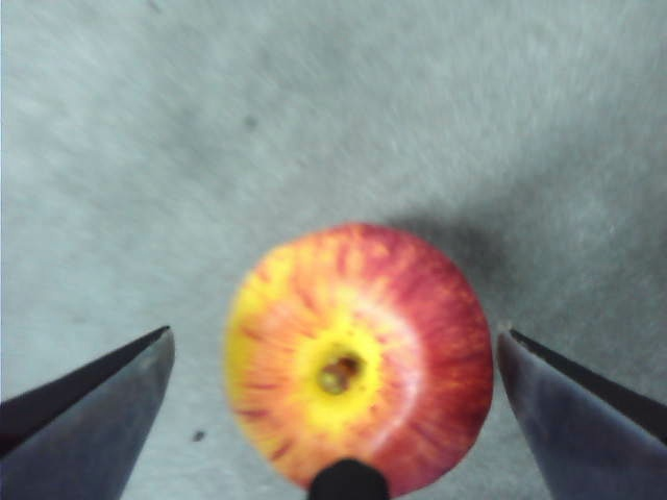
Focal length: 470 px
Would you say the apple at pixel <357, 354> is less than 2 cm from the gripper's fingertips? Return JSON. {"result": false}
